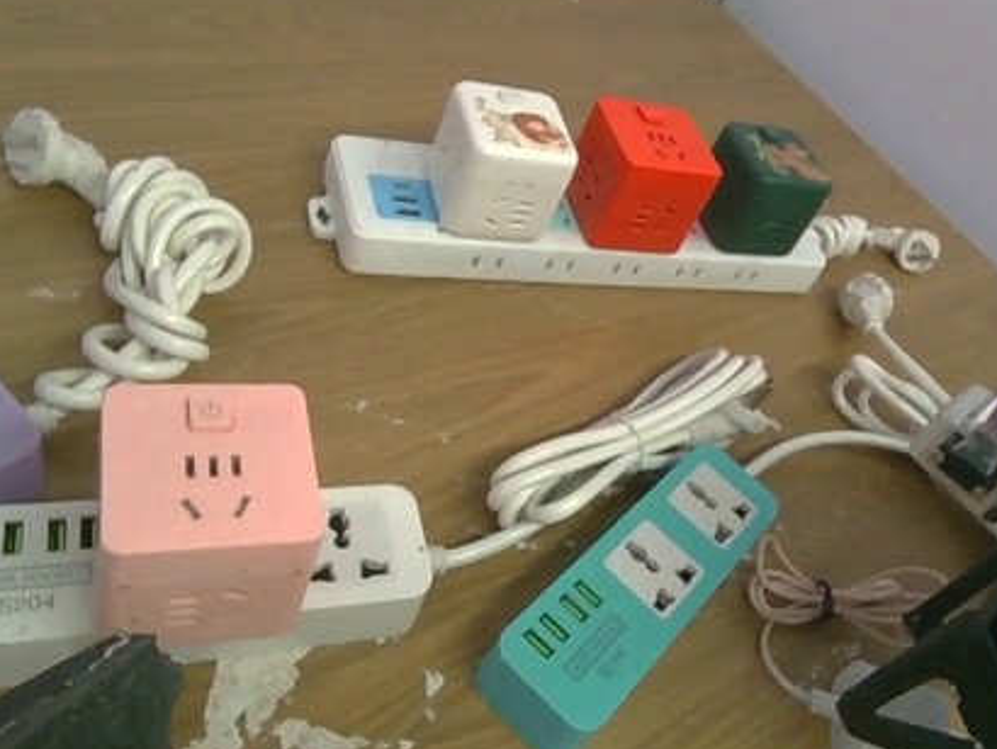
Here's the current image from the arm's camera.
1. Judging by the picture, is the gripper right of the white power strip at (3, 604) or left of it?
Right
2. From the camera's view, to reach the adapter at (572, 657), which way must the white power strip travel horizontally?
Right
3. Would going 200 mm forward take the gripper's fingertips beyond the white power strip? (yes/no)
Yes
